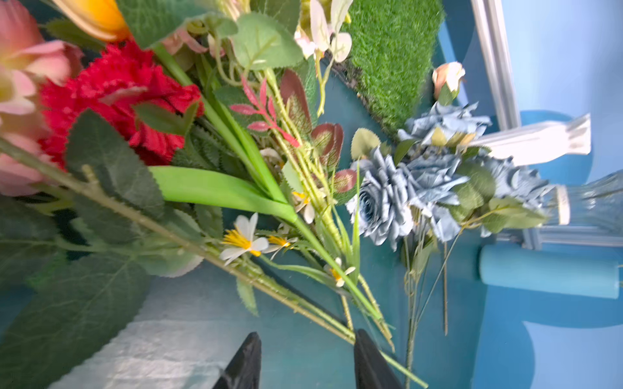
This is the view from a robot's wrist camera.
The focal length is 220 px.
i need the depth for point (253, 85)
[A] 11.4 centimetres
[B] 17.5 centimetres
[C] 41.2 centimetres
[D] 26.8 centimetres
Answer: [A] 11.4 centimetres
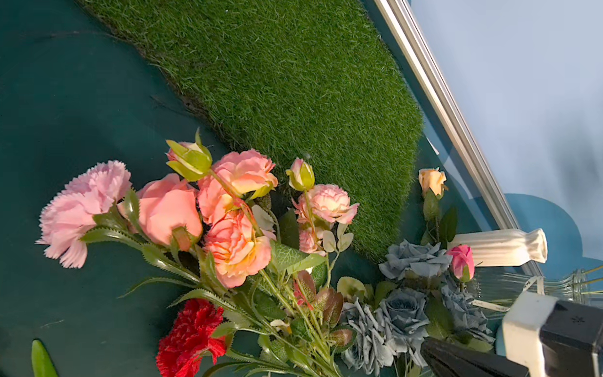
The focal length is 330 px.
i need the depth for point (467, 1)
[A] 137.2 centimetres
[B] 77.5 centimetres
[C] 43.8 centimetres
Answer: [C] 43.8 centimetres
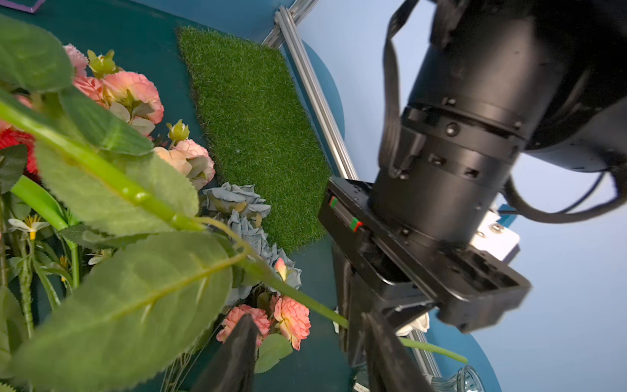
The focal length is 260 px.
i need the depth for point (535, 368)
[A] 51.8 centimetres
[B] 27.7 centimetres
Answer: [A] 51.8 centimetres
